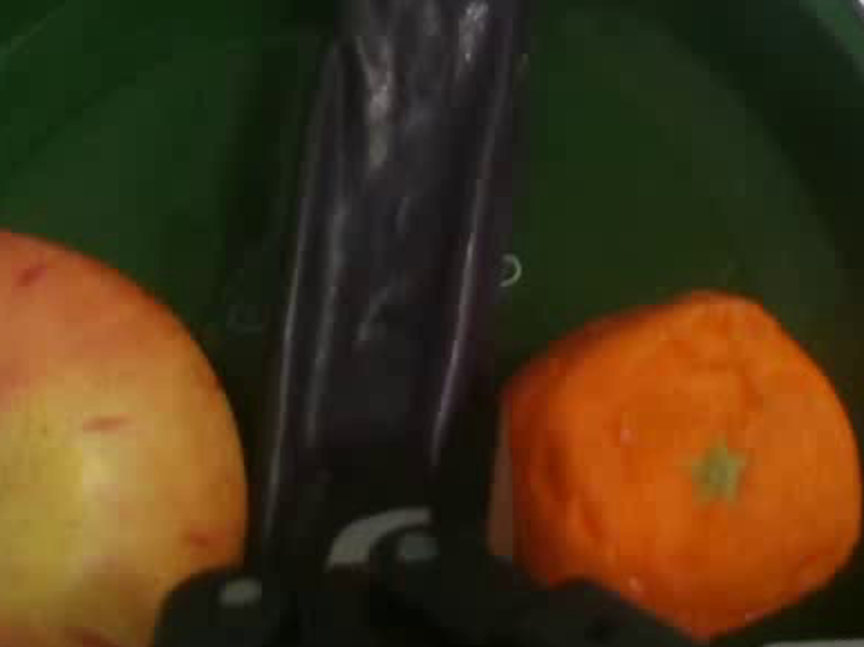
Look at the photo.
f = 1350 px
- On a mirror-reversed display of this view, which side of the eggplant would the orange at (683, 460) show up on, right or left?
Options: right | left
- left
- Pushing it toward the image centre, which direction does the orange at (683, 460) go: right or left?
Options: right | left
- left
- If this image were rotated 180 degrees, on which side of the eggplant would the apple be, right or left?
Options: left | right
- right
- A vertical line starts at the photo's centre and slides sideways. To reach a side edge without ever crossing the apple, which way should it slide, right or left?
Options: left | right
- right
